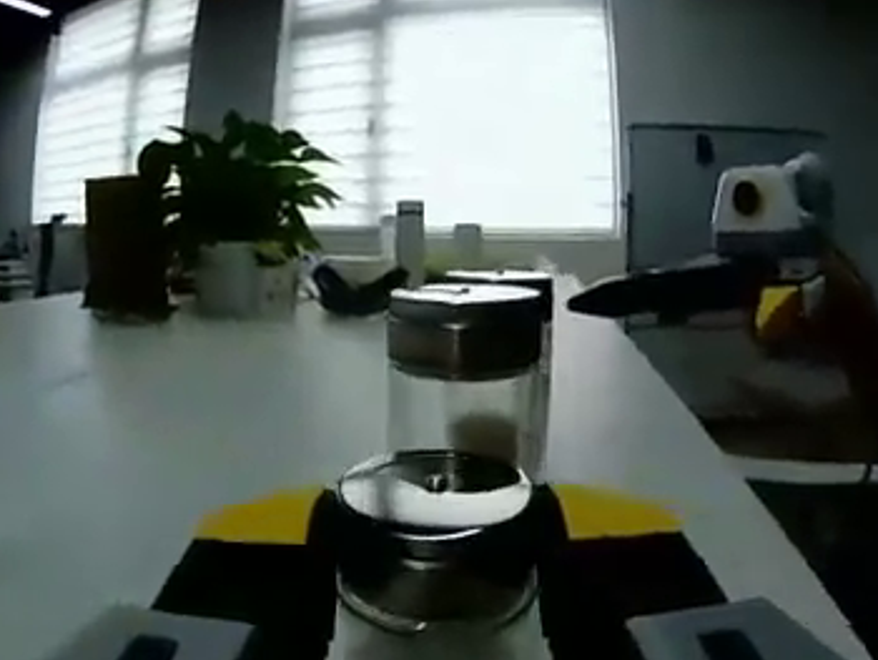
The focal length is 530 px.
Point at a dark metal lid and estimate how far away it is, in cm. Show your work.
Position in the image: (455, 332)
Opposite edges: (387, 331), (540, 331)
Span in the image = 540 − 387 = 153 px
True span ≈ 5.0 cm
Depth = focal length × true span ÷ span in the image = 530 × 5.0 ÷ 153 = 17.3 cm
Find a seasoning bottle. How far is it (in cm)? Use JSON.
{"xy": [460, 545], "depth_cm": 9.0}
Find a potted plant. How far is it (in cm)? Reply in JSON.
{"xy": [242, 186], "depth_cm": 85.3}
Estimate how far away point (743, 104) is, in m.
2.069
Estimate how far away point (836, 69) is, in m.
1.925
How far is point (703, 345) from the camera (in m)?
2.040
